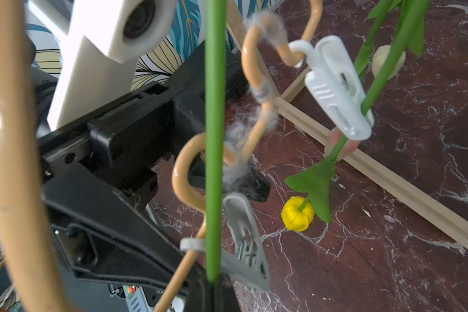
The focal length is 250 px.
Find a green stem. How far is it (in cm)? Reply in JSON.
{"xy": [213, 96], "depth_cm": 6.7}
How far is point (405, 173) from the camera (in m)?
0.38
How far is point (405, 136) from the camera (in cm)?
39.6
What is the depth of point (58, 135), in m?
0.12
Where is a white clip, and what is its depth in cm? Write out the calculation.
Position in the image: (337, 92)
Edges: (316, 43), (357, 140)
Span in pixels = √((357 - 316)² + (140 - 43)²) = 105 px
Actual span ≈ 5.7 cm
Depth = focal length · actual span / span in pixels = 250 · 5.7 / 105 = 13.6 cm
